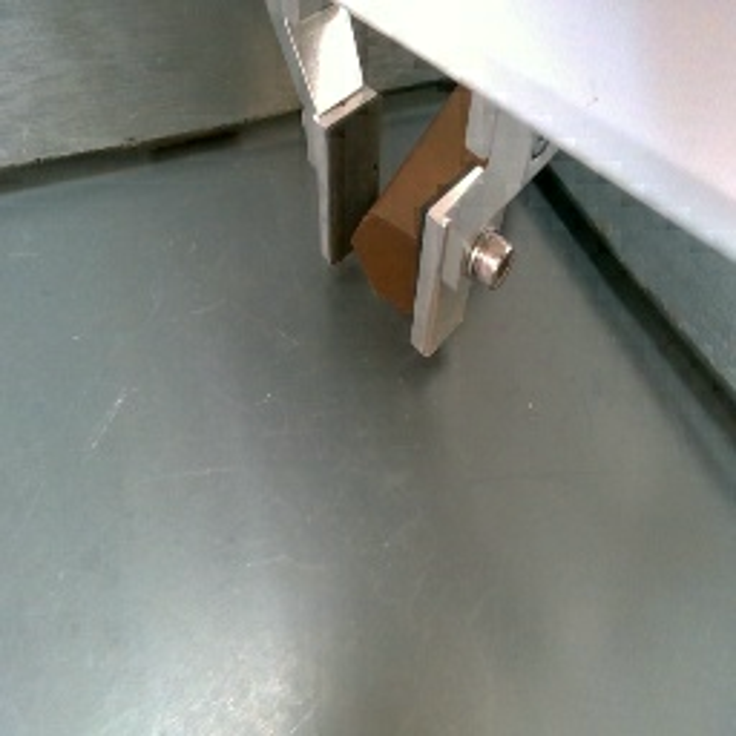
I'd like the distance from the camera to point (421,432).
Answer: 13.6 cm
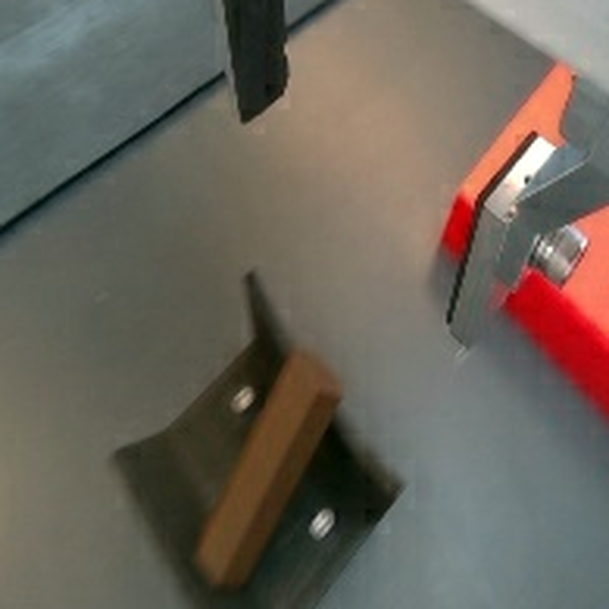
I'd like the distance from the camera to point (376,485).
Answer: 25.5 cm
